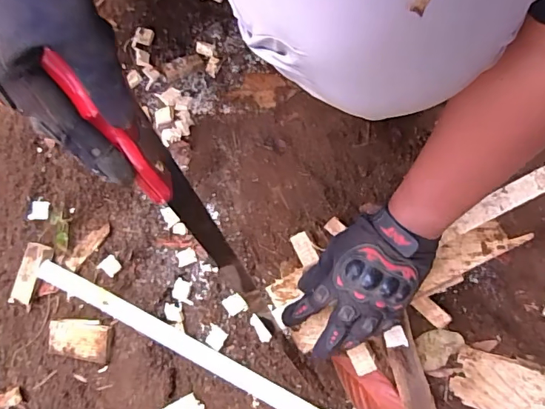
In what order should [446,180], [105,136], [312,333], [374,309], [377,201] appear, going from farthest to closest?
1. [377,201]
2. [312,333]
3. [374,309]
4. [446,180]
5. [105,136]

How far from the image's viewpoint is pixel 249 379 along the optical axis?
24.56 inches

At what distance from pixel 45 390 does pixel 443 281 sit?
576 mm

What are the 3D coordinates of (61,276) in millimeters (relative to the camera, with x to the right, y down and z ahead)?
(-307, 105, 685)

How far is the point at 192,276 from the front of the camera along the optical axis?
65.8cm

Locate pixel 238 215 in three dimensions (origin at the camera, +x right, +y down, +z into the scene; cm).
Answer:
(-4.8, 1.5, 66.0)

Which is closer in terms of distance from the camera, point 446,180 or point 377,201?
point 446,180

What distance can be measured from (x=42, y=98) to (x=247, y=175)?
1.262 ft

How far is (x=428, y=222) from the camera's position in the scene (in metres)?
0.452

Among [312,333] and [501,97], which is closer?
[501,97]

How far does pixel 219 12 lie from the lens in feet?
2.306

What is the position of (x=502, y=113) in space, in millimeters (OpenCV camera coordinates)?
(167, -66, 342)

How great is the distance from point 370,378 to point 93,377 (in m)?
0.383

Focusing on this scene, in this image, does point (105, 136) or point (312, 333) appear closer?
point (105, 136)

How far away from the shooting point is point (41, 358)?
0.688 meters

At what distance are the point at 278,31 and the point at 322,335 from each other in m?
0.379

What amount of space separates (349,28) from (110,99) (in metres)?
0.164

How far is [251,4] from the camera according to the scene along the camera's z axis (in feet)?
0.886

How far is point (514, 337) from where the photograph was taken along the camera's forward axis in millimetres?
591

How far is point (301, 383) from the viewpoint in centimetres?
61.6

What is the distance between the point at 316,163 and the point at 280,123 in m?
0.077

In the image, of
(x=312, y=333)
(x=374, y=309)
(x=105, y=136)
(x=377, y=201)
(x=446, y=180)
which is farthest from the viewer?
(x=377, y=201)

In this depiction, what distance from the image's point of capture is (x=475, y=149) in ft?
1.238
